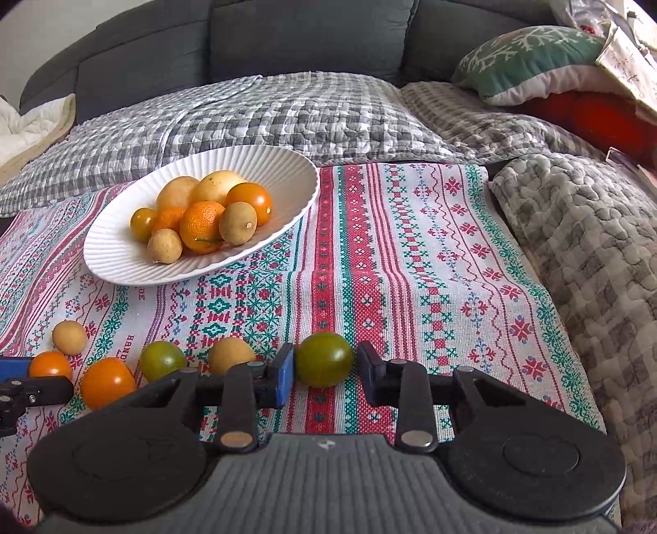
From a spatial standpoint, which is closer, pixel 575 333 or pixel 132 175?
pixel 575 333

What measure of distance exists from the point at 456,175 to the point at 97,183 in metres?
0.479

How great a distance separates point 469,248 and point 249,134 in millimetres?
283

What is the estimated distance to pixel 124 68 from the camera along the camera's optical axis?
665mm

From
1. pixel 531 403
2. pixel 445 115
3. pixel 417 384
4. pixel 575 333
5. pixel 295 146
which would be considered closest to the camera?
pixel 531 403

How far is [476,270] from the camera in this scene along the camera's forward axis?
206 mm

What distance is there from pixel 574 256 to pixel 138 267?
332mm

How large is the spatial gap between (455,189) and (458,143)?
0.093 meters

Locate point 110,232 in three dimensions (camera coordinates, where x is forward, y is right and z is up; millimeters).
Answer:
(225, -195, 42)

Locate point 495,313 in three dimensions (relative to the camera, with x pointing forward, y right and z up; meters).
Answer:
(0.170, 0.106, -0.022)

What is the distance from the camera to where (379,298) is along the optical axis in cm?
18.3

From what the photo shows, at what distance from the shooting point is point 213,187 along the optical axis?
22.1cm

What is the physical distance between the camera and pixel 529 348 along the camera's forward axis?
156 mm

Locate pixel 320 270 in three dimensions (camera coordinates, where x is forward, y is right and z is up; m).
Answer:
(0.217, -0.004, 0.006)

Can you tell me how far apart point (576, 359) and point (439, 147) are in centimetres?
25.3

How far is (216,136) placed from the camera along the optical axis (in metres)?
0.343

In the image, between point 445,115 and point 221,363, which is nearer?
point 221,363

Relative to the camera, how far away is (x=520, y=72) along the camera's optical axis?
288 mm

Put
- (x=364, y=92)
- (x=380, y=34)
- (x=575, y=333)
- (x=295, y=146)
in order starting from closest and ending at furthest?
(x=575, y=333) → (x=295, y=146) → (x=364, y=92) → (x=380, y=34)

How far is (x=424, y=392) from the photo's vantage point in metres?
0.077

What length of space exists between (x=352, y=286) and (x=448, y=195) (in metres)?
0.160

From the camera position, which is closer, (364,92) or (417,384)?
(417,384)

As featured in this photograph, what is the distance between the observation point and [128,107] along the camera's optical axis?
706mm
